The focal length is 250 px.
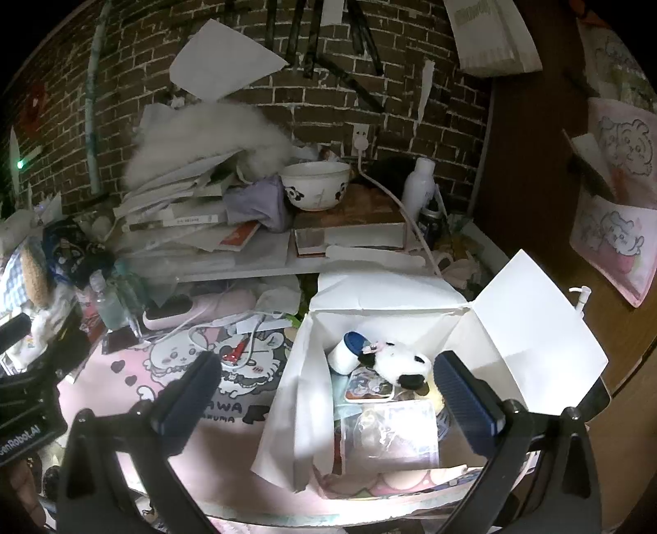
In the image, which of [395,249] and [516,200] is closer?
[395,249]

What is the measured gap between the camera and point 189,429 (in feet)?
0.22

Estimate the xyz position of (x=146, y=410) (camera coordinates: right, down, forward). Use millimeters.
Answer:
(-58, 42, 56)

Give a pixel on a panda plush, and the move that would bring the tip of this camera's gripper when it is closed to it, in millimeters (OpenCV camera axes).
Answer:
[395,361], offset (53, 31, 61)

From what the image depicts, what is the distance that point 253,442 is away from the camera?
23.0cm

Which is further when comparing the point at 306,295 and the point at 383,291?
the point at 306,295

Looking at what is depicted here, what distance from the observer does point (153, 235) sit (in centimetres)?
35.6

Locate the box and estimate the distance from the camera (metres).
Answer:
[530,341], 0.140 metres

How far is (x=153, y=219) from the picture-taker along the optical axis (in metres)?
0.36

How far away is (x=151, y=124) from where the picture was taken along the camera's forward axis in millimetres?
396

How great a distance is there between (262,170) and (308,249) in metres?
0.20

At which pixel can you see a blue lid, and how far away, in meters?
[355,341], 0.225 meters

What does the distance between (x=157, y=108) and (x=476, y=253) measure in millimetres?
851

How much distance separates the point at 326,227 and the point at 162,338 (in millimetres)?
307

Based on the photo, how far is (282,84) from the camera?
0.47m

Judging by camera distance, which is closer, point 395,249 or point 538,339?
point 538,339

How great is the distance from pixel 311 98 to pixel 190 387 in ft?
2.10

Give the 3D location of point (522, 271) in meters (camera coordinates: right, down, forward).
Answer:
(0.156, -0.006, 0.160)

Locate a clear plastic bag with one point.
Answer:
[390, 435]

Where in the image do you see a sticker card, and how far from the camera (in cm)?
(370, 388), 19.9 cm

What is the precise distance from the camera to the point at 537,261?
1.228 feet

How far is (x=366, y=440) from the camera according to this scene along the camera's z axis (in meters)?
0.17
